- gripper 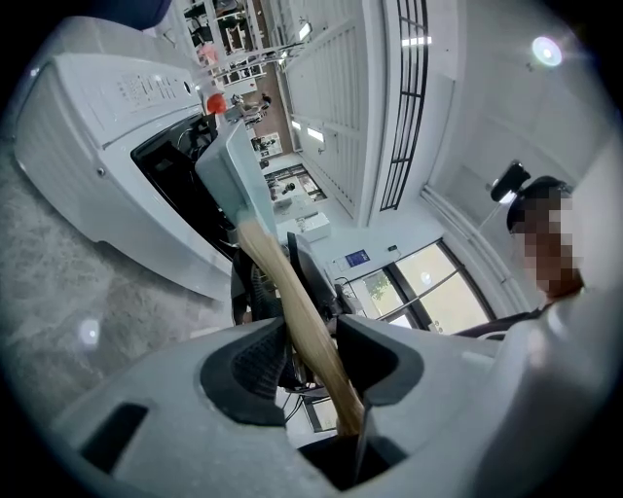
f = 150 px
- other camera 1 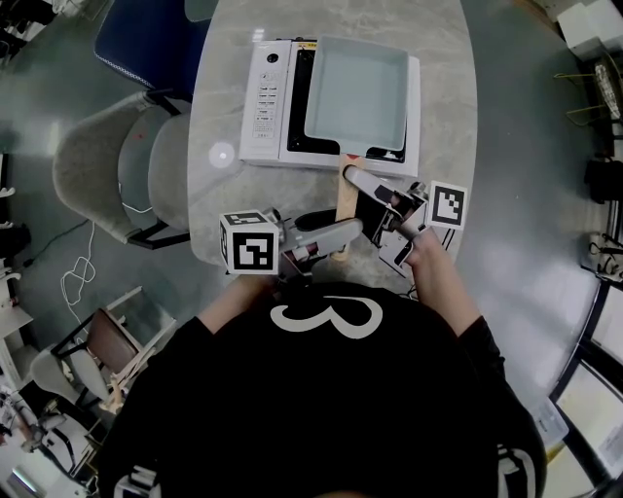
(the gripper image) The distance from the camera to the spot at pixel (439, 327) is 2.05 m.
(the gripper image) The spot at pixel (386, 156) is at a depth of 2.06 m.
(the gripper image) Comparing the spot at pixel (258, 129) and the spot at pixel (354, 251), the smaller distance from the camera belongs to the spot at pixel (354, 251).
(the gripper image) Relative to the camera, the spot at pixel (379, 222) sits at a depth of 3.40 m.
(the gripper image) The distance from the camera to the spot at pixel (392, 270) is 2.89 m.
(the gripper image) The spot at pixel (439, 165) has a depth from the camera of 2.72 m.
